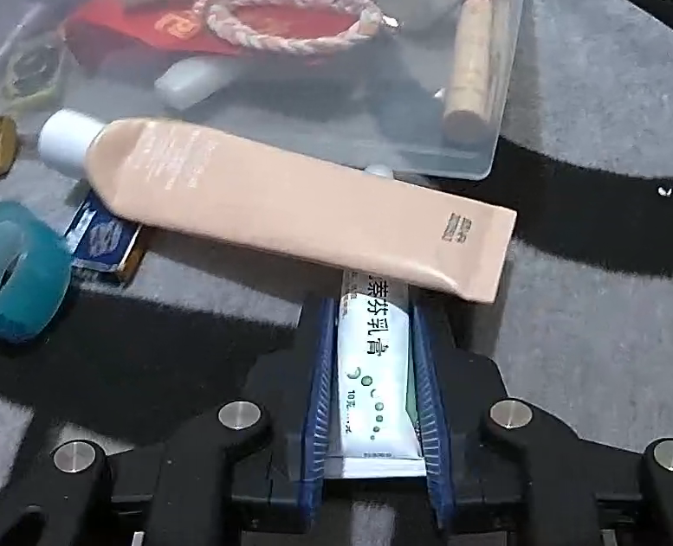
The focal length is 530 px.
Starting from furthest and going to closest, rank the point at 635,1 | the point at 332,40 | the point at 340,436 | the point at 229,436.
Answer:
the point at 635,1, the point at 332,40, the point at 340,436, the point at 229,436

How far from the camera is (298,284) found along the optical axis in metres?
0.142

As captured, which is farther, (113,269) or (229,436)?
(113,269)

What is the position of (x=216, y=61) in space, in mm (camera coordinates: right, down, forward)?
(-34, -57, 137)

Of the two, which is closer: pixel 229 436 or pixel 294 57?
pixel 229 436

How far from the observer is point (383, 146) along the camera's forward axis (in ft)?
0.500

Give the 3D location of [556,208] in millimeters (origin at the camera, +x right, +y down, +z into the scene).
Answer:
(64, -18, 147)

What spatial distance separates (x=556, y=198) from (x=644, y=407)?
6.7 centimetres

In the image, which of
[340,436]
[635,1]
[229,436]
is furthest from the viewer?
[635,1]

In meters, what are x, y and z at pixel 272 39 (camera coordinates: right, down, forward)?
(-0.017, -0.059, 0.127)

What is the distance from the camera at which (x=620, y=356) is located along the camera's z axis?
0.122 m

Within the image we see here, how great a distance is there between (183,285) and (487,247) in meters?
0.082

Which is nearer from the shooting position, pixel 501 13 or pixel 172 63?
pixel 501 13

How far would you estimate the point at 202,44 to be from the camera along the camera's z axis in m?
0.133

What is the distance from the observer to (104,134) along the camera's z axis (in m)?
0.147

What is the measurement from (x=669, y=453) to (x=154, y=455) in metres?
0.077

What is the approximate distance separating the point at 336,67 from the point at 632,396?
0.113 metres

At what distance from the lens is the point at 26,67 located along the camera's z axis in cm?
15.6

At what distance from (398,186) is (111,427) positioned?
0.309 ft

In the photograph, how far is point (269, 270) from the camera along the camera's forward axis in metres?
0.145

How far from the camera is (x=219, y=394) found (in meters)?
0.127

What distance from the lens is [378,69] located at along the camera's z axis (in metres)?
0.128

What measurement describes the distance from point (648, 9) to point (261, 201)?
183 mm
